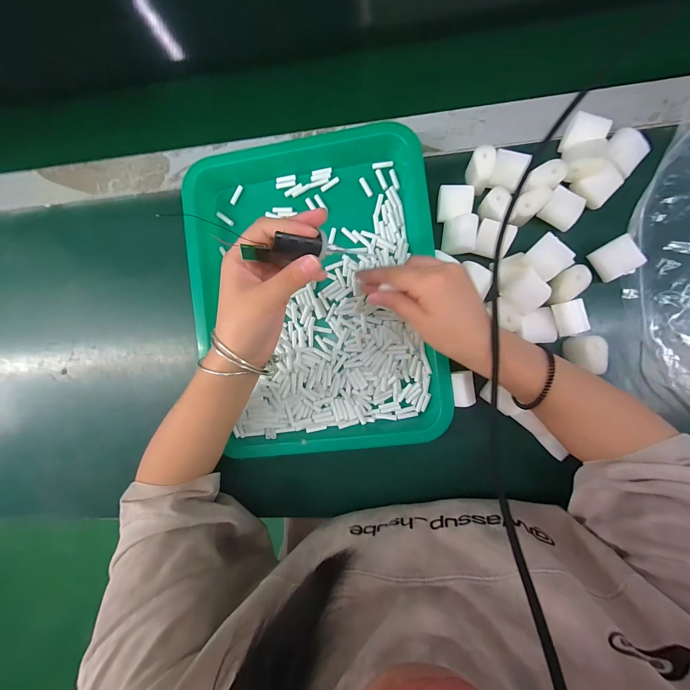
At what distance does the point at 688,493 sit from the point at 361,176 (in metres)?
0.393

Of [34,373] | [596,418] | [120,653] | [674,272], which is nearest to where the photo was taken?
[120,653]

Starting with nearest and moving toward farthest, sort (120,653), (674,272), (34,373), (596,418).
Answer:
(120,653) → (596,418) → (674,272) → (34,373)

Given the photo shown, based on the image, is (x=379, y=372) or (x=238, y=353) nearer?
(x=238, y=353)

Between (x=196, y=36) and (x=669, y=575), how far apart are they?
1.179 metres

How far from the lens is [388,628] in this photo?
0.637ft

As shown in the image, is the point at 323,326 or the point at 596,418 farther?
the point at 323,326

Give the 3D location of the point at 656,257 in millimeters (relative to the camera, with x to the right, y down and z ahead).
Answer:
(319, -90, 315)

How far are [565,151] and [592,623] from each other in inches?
15.47

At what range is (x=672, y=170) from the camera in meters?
0.309

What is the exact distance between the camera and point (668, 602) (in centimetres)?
17.8

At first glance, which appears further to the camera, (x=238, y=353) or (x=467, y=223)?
(x=467, y=223)

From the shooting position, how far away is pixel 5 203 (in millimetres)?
405

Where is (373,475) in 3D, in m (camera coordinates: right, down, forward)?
(0.035, 0.160, 0.376)

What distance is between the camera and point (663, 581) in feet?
0.627

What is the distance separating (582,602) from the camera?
0.612 feet

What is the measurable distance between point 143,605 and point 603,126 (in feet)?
1.857

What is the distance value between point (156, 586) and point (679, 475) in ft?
1.291

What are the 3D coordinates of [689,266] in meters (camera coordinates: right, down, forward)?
(0.348, -0.079, 0.310)

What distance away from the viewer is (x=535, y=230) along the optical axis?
0.323m

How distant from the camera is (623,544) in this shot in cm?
22.0

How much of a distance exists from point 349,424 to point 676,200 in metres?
0.406

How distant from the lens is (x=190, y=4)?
69.0 cm
